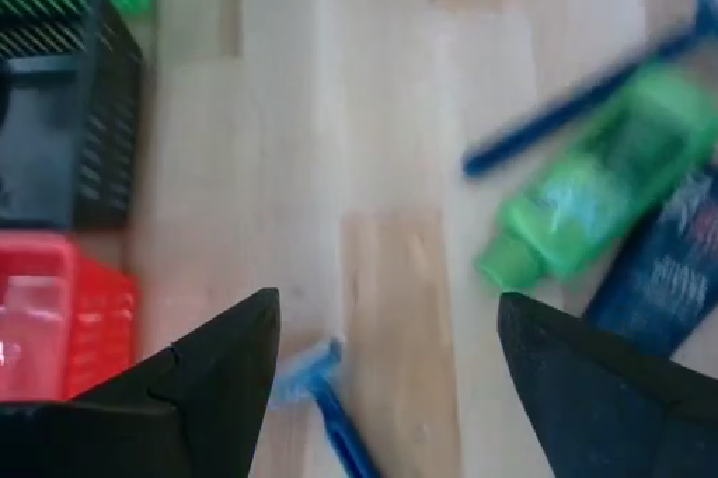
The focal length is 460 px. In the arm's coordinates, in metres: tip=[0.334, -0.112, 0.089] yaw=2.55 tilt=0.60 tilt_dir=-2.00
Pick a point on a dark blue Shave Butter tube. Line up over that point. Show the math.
Dark blue Shave Butter tube: pixel (696, 247)
Where the gripper would land: (396, 324)
Gap right in the image: about 0.122 m
Gap up in the image: about 0.030 m
Image right, in the arm's axes = (cos(yaw), sin(yaw)) = (cos(2.55), sin(2.55)) = (-0.830, 0.558)
Image up, in the arm's axes = (-sin(yaw), cos(yaw)) = (-0.558, -0.830)
Move = gap right * image right + gap up * image up = 0.122 * (-0.830, 0.558) + 0.030 * (-0.558, -0.830) = (-0.118, 0.043) m
Goal = tip + move = (0.334, -0.112) + (-0.118, 0.043) = (0.216, -0.069) m
Distance to move = sqrt((-0.118)^2 + 0.043^2) = 0.126 m
Lined up before moving (within 0.02 m)? 0.126 >= 0.02, so no
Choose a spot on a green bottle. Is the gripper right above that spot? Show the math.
Green bottle: pixel (651, 135)
Where the gripper would land: (396, 324)
Gap right in the image: about 0.103 m
Gap up in the image: about 0.073 m
Image right, in the arm's axes = (cos(yaw), sin(yaw)) = (cos(2.55), sin(2.55)) = (-0.830, 0.558)
Image up, in the arm's axes = (-sin(yaw), cos(yaw)) = (-0.558, -0.830)
Move = gap right * image right + gap up * image up = 0.103 * (-0.830, 0.558) + 0.073 * (-0.558, -0.830) = (-0.126, -0.003) m
Goal = tip + move = (0.334, -0.112) + (-0.126, -0.003) = (0.208, -0.115) m
Distance to move = sqrt((-0.126)^2 + (-0.003)^2) = 0.126 m
Lined up (within 0.02 m)? 0.126 >= 0.02, so no
